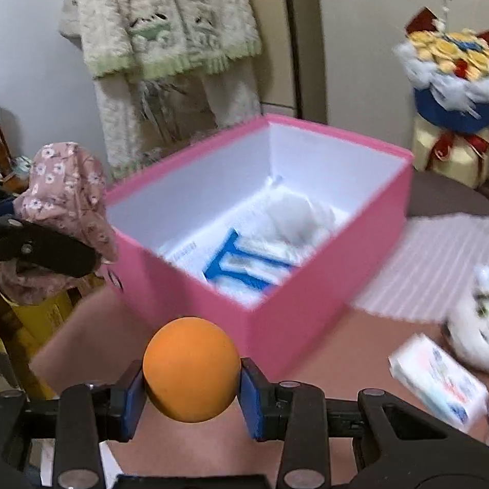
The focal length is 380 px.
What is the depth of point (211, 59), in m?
1.021
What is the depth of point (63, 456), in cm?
6.3
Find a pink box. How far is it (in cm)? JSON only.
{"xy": [363, 175], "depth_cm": 39.8}
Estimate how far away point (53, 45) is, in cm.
126.1
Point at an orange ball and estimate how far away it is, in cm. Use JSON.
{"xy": [191, 365], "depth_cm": 12.3}
